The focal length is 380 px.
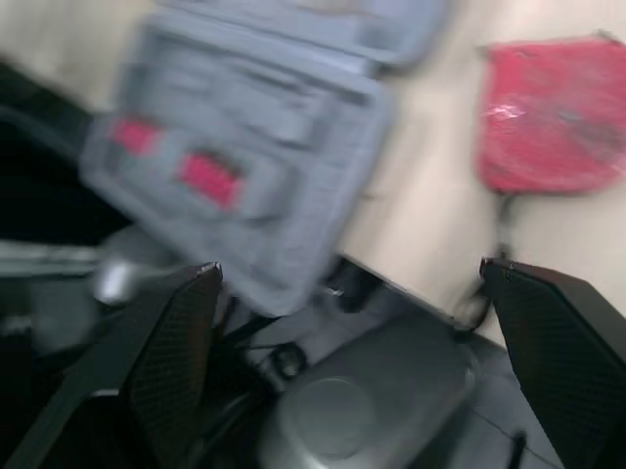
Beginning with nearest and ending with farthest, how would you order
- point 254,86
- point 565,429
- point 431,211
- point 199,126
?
point 565,429
point 431,211
point 254,86
point 199,126

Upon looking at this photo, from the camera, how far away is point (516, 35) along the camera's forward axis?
0.168 meters

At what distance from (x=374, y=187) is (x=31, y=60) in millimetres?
391

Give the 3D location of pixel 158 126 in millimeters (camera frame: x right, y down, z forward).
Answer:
(-107, -74, 260)

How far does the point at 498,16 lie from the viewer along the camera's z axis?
0.171 meters

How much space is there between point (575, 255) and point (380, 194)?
86mm

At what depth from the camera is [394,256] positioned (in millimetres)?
184

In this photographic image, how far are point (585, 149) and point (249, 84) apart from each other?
0.164 metres

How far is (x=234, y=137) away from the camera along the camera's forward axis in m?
0.223

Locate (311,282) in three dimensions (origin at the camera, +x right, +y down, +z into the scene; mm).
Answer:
(-2, 22, 180)

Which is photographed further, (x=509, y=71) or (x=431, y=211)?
(x=431, y=211)

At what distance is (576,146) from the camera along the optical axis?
0.141 meters

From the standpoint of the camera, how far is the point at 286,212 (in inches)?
8.03

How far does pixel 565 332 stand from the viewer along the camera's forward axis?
0.068 metres

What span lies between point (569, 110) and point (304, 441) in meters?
0.242

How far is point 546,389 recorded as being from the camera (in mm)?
74

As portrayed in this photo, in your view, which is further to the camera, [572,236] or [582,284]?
[572,236]

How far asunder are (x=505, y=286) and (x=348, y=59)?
13.9 cm

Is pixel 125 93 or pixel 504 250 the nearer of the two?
pixel 504 250

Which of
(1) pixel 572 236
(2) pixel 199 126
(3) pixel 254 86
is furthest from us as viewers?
(2) pixel 199 126

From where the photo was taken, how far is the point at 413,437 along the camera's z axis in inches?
10.54

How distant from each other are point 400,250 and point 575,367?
0.118 metres

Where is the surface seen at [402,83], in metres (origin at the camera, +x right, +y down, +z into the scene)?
(0.042, -0.074, 0.184)
